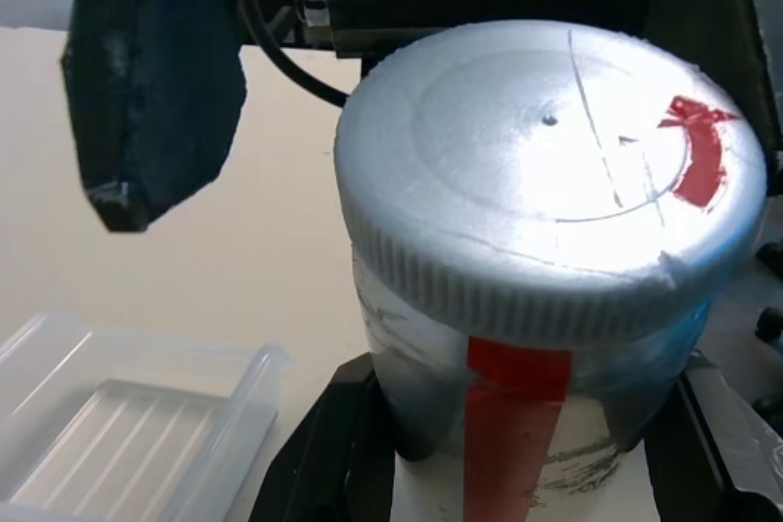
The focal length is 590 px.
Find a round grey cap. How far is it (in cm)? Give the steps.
Location: (552, 185)
Edge pixels: (338, 183), (764, 183)
Apparent size = 764 − 338 = 426 px
Real size ≈ 5.0 cm
Depth = focal length × real size ÷ apparent size = 590 × 5.0 ÷ 426 = 6.9 cm
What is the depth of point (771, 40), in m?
0.084
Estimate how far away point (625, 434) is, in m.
0.094
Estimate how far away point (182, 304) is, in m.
0.307
